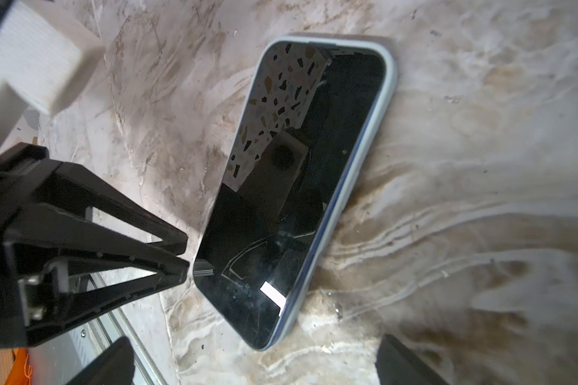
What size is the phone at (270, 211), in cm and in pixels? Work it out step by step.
Physical size ~ 15.1 cm
Endpoints: (226, 319), (342, 37)
Size in the image = sqrt((342 - 226)**2 + (319 - 37)**2) = 305 px
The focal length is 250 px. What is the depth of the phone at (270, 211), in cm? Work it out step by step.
Depth = focal length * physical size / size in the image = 250 * 15.1 / 305 = 12.4 cm
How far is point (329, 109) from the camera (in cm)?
11.6
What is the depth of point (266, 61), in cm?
13.9
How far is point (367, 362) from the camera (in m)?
0.12
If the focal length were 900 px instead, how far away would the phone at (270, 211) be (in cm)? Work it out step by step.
Depth = focal length * physical size / size in the image = 900 * 15.1 / 305 = 44.6 cm
